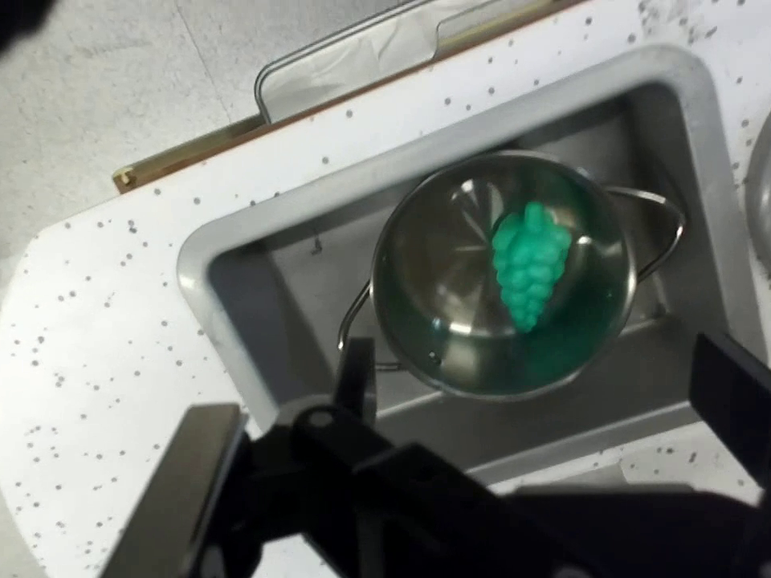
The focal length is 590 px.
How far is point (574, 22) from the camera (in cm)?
22.9
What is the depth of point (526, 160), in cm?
25.2
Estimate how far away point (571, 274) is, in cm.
29.5
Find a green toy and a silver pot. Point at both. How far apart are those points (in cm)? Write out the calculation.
Green toy: pixel (531, 261), depth: about 28.7 cm
Silver pot: pixel (434, 234), depth: about 30.0 cm
Gap in the image plane: about 4.9 cm
Depth gap = 30.0 - 28.7 = 1.3 cm
Straight-line distance = sqrt(gap in the image plane^2 + depth gap^2) = sqrt(4.9^2 + 1.3^2) = 5.1 cm
